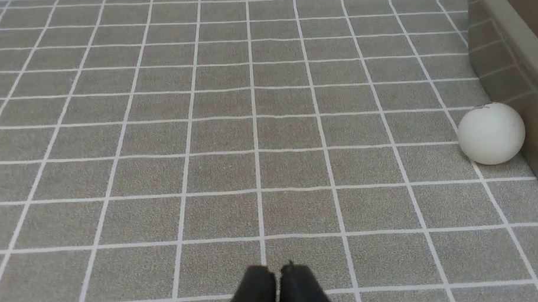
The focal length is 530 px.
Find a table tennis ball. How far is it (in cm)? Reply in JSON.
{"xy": [491, 134], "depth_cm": 35.0}
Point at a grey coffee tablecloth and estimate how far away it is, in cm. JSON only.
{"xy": [217, 130], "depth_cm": 38.6}
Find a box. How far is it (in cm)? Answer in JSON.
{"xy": [536, 65], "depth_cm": 29.5}
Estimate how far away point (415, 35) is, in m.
0.497
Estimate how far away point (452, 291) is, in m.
0.289
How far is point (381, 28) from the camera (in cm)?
50.4
